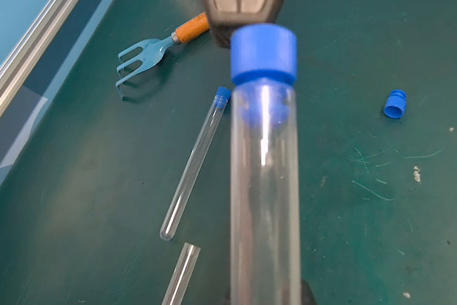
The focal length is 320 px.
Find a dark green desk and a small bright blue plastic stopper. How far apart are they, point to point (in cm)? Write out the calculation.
Dark green desk: pixel (455, 244), depth ~ 20.4 cm
Small bright blue plastic stopper: pixel (264, 54), depth ~ 7.0 cm
Gap across the image ~ 15.3 cm
Depth gap = 20.4 - 7.0 = 13.4 cm
Total distance = sqrt(gap across the image**2 + depth gap**2) = sqrt(15.3**2 + 13.4**2) = 20.3 cm
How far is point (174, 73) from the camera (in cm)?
42.2
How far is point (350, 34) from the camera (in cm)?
32.9
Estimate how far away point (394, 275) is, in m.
0.210
